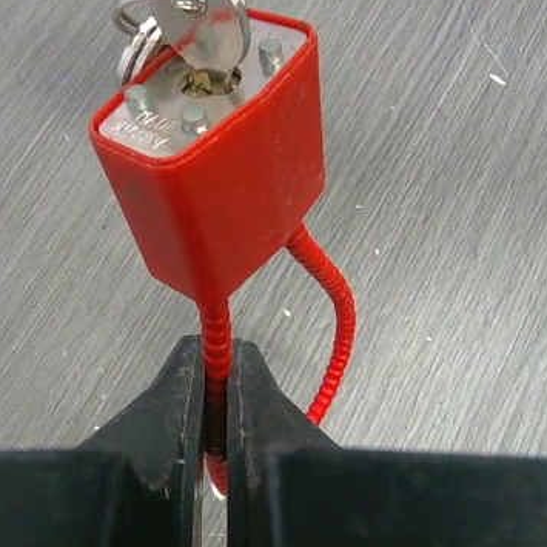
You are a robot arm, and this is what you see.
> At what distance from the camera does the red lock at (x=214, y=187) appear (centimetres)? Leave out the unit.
7.8
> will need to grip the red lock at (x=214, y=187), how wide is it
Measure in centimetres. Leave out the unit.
3.2
